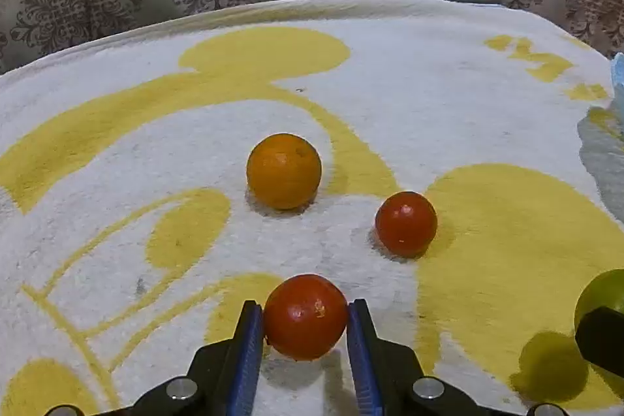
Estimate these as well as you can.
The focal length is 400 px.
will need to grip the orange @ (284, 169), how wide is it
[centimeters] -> 3.7 cm.
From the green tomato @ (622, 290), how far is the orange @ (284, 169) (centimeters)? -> 15.6 cm.
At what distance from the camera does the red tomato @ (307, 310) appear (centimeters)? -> 11.7 cm.
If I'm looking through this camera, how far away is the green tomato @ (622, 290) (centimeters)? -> 10.1 cm.
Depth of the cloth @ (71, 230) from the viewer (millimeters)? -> 199 mm.
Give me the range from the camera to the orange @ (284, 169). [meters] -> 0.195 m.
